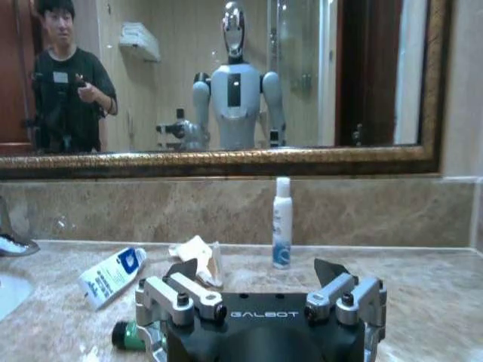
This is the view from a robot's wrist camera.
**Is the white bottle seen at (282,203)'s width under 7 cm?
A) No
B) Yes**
B

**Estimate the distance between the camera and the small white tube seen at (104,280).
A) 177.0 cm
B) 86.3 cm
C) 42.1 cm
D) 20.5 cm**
C

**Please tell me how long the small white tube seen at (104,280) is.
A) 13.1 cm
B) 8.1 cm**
A

